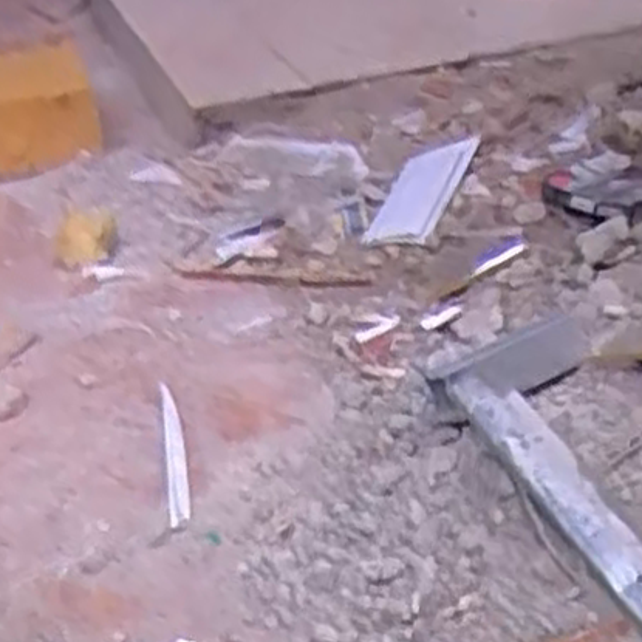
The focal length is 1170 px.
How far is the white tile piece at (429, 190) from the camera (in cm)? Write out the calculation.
Opposite edges: (364, 241), (480, 137)
Actual size ≈ 12.5 cm
Size in pixels = √((480 − 364)² + (241 − 137)²) = 156 px
Depth = focal length × actual size ÷ size in pixels = 1170 × 12.5 ÷ 156 = 93.8 cm
